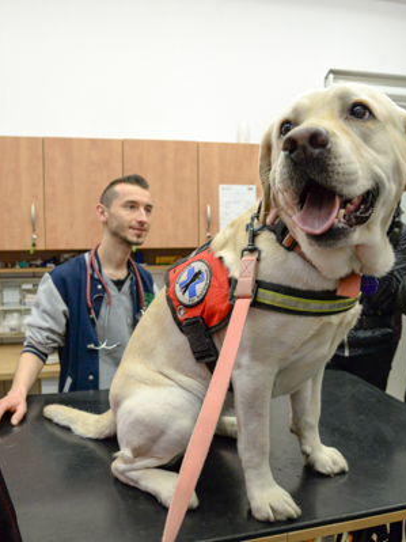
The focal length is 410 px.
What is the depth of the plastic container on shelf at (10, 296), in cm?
366.8
